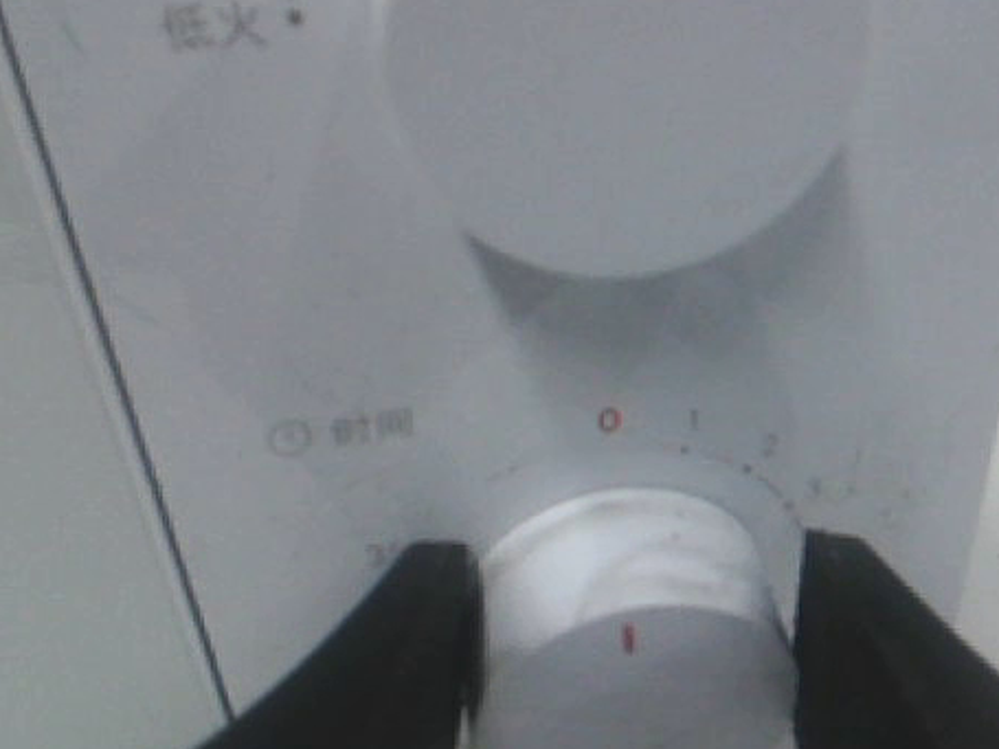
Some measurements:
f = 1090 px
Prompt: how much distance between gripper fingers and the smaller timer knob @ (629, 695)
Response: roughly 0.008m

